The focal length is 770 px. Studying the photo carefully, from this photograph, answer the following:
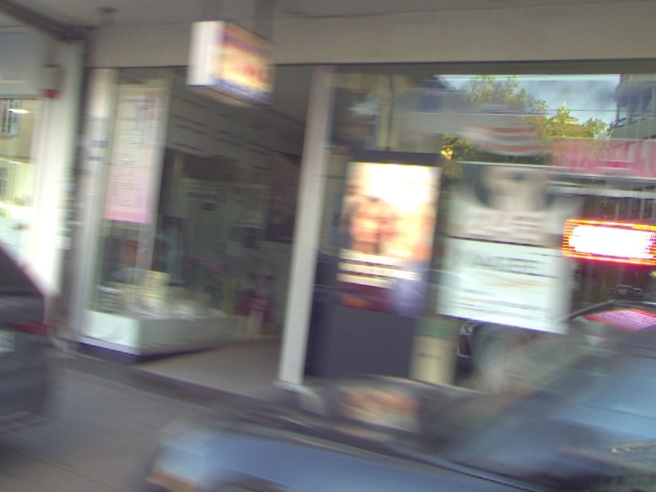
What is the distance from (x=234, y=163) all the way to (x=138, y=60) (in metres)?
2.50

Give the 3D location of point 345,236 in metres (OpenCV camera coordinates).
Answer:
(0.14, -0.08, 6.74)

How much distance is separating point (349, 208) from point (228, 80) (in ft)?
5.21

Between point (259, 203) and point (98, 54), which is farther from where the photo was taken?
point (259, 203)

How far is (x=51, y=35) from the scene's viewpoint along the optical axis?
7894 mm

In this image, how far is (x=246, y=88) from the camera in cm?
598

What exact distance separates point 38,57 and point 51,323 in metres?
4.89

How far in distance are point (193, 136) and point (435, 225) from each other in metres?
3.94

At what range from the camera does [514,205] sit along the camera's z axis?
6.15 metres

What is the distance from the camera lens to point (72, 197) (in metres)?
7.98

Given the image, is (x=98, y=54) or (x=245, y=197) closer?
(x=98, y=54)

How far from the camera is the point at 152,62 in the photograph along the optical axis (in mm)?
7671

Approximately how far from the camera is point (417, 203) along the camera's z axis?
21.5ft

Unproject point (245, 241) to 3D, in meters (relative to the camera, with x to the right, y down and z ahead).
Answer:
(-1.33, -0.07, 12.31)

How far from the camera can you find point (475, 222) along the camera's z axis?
20.6ft

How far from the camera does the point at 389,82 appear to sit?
721 centimetres

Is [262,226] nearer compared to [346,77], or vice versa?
[346,77]

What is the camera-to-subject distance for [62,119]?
8222 mm

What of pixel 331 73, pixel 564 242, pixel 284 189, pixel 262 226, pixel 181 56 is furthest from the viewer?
pixel 262 226

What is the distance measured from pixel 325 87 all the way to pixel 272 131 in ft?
13.5

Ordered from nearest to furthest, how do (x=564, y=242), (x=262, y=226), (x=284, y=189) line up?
1. (x=564, y=242)
2. (x=284, y=189)
3. (x=262, y=226)

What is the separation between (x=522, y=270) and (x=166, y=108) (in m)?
4.52

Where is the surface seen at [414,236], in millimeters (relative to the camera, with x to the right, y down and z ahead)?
(698, -73, 6508)
